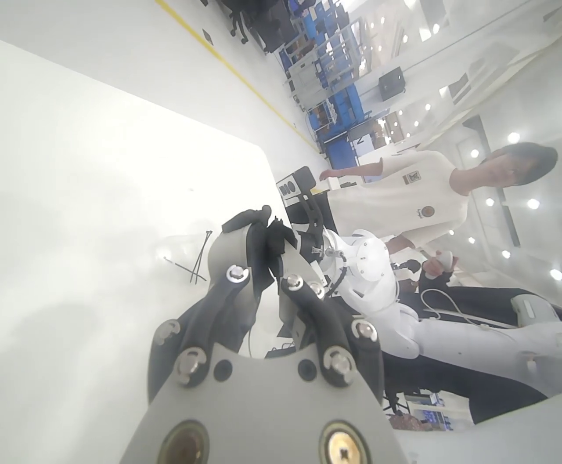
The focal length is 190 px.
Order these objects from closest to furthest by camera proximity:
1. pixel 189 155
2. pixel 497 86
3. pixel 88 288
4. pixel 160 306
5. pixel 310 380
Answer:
pixel 310 380 → pixel 88 288 → pixel 160 306 → pixel 189 155 → pixel 497 86

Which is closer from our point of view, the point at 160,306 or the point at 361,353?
the point at 361,353

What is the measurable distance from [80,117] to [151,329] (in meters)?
0.321

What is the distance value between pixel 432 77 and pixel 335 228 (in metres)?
5.391

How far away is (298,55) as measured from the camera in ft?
14.258

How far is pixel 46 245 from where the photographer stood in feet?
0.700

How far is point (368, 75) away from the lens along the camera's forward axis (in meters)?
4.414

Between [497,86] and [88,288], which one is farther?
[497,86]

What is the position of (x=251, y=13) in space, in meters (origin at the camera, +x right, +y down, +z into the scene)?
(-0.260, -3.048, 2.750)

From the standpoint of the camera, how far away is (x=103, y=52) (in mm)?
1048

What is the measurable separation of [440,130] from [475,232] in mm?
2642

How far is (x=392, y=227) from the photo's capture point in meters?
1.015

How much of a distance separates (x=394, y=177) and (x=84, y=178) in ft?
3.859

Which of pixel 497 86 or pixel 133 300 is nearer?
pixel 133 300

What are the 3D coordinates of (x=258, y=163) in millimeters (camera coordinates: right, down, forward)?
(-44, -257, 753)

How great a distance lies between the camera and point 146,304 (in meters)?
0.278

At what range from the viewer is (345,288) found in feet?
1.144

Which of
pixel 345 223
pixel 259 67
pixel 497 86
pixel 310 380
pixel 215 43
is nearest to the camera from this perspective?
pixel 310 380

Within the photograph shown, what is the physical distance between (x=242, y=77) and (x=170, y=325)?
316.2 centimetres

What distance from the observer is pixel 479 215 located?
4.430m

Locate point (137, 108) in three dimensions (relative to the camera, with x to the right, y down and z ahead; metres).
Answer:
(-0.250, -0.229, 0.369)

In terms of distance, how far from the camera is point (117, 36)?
1142 millimetres

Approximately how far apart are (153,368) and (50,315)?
236 millimetres
